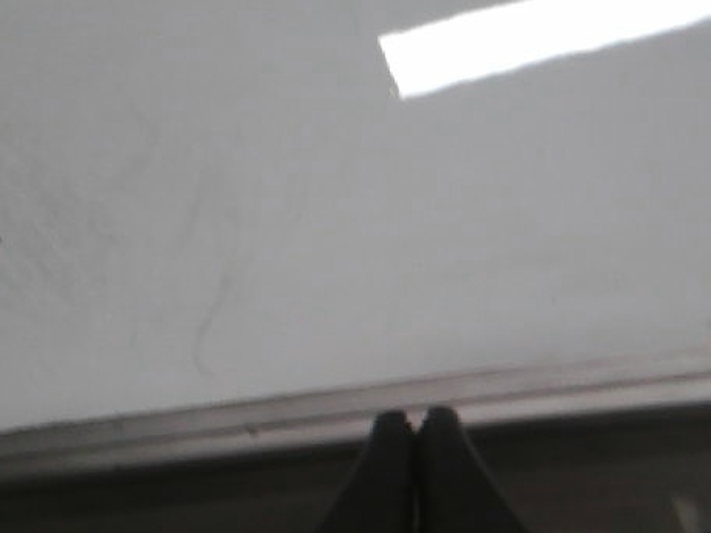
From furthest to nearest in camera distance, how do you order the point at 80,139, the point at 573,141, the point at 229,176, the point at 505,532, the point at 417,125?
the point at 80,139
the point at 229,176
the point at 417,125
the point at 573,141
the point at 505,532

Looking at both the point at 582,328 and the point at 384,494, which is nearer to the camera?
the point at 384,494

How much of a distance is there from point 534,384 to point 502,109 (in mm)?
98

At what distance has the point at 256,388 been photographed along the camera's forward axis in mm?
282

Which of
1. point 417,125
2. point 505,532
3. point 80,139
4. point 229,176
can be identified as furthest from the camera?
point 80,139

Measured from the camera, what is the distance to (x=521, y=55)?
272mm

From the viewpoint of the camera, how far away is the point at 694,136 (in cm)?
24.7

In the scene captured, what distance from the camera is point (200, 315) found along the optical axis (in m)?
0.295

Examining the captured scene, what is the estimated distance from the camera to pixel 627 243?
9.76 inches

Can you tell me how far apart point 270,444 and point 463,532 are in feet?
0.657

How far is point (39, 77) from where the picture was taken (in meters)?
0.342

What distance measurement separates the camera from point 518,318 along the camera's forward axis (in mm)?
255

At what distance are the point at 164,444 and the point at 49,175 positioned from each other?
0.126m

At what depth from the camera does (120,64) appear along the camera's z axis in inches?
12.96

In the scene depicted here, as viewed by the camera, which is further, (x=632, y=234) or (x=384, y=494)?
(x=632, y=234)

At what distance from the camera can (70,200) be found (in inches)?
12.79

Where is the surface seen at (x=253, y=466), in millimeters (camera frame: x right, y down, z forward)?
(-36, 72, 279)

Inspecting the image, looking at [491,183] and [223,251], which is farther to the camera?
[223,251]

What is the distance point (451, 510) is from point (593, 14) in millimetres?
229

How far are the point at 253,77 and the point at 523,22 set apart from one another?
0.353 feet

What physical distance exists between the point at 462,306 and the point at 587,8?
0.116m

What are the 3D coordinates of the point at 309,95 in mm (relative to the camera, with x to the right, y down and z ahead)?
(-18, -66, 298)

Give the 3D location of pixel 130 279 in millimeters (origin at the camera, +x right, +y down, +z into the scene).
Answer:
(-88, 5, 308)
